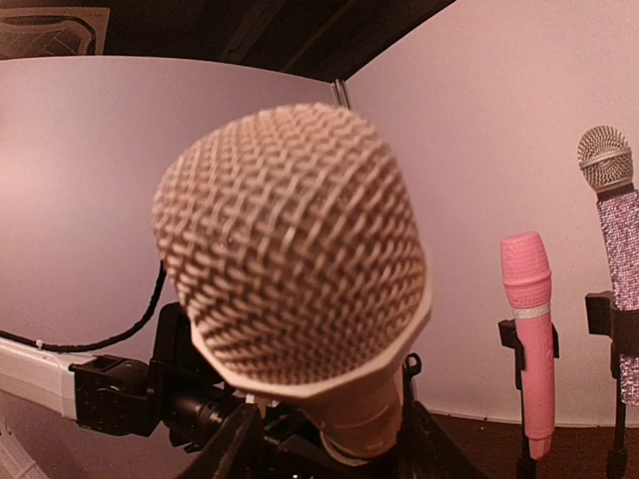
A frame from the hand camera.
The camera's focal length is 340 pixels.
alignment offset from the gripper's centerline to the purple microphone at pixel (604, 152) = right: 21 centimeters, up: 7 centimeters
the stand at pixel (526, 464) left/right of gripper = right
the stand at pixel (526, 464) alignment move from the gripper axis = right: 22 centimeters, down: 25 centimeters
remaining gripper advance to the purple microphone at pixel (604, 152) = 14 centimeters
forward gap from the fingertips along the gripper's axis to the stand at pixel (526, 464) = 9 centimeters
